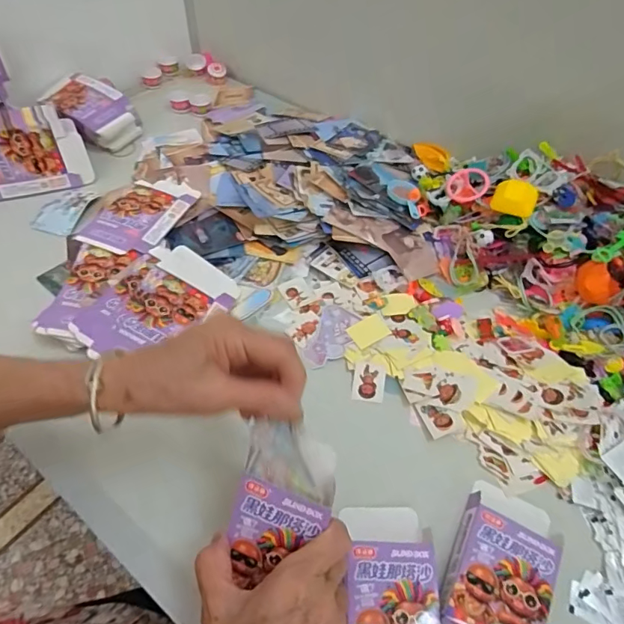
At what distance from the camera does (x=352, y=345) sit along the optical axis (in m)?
0.479

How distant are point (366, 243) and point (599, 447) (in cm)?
30.9

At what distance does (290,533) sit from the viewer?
30.2cm

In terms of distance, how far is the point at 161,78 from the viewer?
2.728 ft

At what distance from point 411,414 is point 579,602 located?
18.6 cm

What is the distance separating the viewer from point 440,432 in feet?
1.378

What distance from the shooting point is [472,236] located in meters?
0.549

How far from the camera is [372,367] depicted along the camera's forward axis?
0.463 metres

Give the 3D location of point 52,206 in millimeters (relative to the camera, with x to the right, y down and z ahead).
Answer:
(-337, -138, 599)

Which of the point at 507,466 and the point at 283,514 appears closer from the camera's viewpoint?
the point at 283,514

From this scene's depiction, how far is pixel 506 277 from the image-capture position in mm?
527

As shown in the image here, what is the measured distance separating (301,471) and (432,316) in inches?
9.94

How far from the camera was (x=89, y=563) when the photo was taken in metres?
0.914

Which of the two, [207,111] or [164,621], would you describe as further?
[207,111]

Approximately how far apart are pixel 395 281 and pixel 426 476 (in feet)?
0.709

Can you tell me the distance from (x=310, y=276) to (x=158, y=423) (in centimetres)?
23.4

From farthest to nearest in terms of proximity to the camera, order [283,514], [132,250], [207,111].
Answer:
[207,111], [132,250], [283,514]

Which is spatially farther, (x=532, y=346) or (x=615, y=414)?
(x=532, y=346)

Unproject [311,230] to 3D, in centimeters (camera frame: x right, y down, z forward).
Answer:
(0.0, -9.9, 56.0)

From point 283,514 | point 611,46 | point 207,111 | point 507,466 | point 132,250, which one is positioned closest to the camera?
point 283,514

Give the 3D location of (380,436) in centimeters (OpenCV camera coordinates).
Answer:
(6.5, 11.8, 43.6)

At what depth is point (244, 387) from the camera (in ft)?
0.938

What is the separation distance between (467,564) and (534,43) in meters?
0.621
